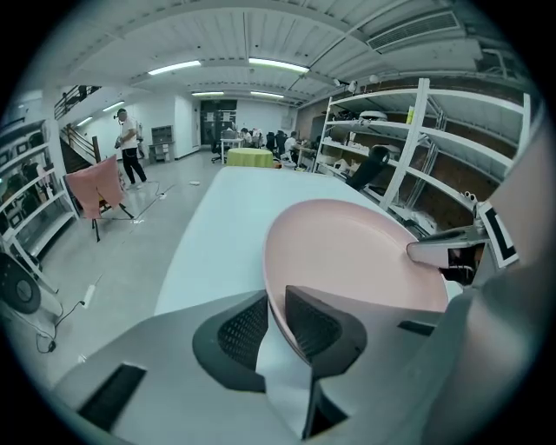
Looking at point <215, 270> and point <155, 222>, the camera sits closer to point <215, 270>.
The vector from point <246, 249> to point <294, 103> has a length of 6.86 m.
The z-distance from the camera to point <243, 151> is 1.57 m.
The direct distance between point <178, 261> and point <243, 151> works out to 1.73 m.
Comparing point <294, 103> and point <246, 249>, the more distant object is point <294, 103>.
In camera coordinates, point <195, 180> has a depth of 2.52 m.
The real-world distance between point <155, 222> and point <195, 180> is approximately 1.52 m.
The range from the camera to point <178, 261> is 0.17 m.
